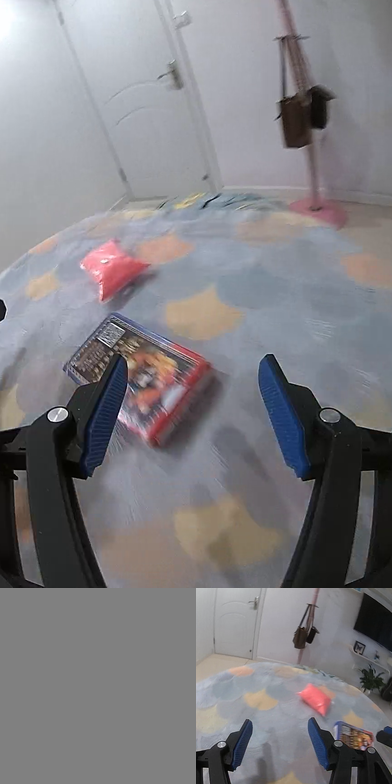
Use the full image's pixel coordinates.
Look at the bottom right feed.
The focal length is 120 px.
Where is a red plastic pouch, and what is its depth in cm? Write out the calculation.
Position in the image: (316, 700)
Opposite edges: (303, 689), (328, 709)
Size in pixels = sqrt((328 - 303)^2 + (709 - 689)^2) = 32 px
Physical size: about 6.0 cm
Depth = focal length * physical size / size in pixels = 120 * 6.0 / 32 = 22.5 cm
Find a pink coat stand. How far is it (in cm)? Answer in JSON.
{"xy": [315, 598], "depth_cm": 99.9}
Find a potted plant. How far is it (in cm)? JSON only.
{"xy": [370, 679], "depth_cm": 140.0}
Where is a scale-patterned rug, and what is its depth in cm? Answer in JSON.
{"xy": [261, 698], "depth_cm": 21.5}
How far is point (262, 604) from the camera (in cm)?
130.3
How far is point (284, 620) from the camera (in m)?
1.418
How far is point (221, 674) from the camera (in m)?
0.235
